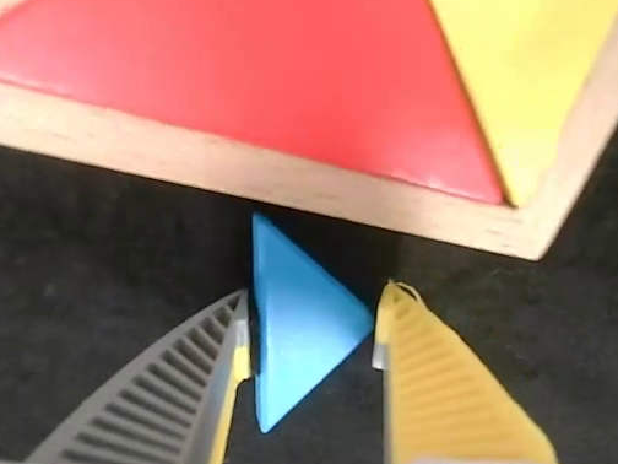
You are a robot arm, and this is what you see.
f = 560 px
**Question:** Estimate the distance that separates the spot at pixel (334, 243) and the small blue triangle near (299, 323).
**Answer:** Approximately 1.8 cm.

**Question:** Between the spot at pixel (394, 242) and the spot at pixel (334, 440), how far is it?
**Answer:** Approximately 5.7 cm.

**Question:** Depth estimate for the small blue triangle near (299, 323), please.
**Answer:** Approximately 11.4 cm.

**Question:** Guess how far the spot at pixel (109, 400) is from the lens.
**Answer:** Approximately 8.9 cm.

**Question:** Please give distance of the spot at pixel (21, 131) from the spot at pixel (575, 181).
**Answer:** Approximately 10.6 cm.

**Question:** Could you estimate how far the spot at pixel (575, 181) is from the camera?
**Answer:** Approximately 11.3 cm.

